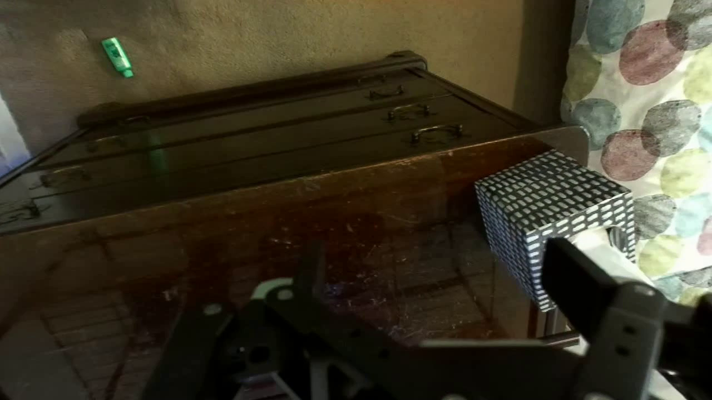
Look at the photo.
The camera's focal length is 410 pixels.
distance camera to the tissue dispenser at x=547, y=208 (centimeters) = 41.8
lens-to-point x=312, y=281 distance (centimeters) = 12.7
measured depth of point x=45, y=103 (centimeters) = 112.5
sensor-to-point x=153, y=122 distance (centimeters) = 96.8
